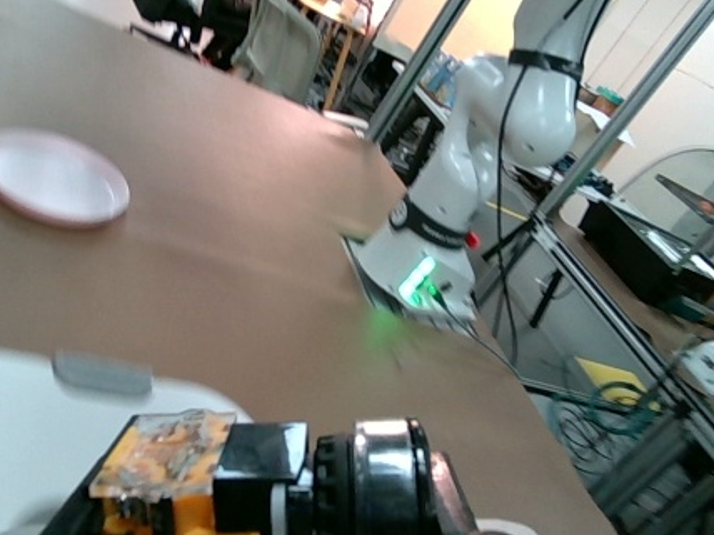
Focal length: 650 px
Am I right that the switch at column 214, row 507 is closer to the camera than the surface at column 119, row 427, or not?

Yep

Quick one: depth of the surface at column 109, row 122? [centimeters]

Roughly 104.2 cm

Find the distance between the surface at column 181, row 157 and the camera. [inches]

Roughly 42.5 in

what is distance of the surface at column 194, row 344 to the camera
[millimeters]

Roughly 727 mm

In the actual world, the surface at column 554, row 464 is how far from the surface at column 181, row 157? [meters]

Roughly 0.754 m

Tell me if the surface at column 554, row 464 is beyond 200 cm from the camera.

Nope

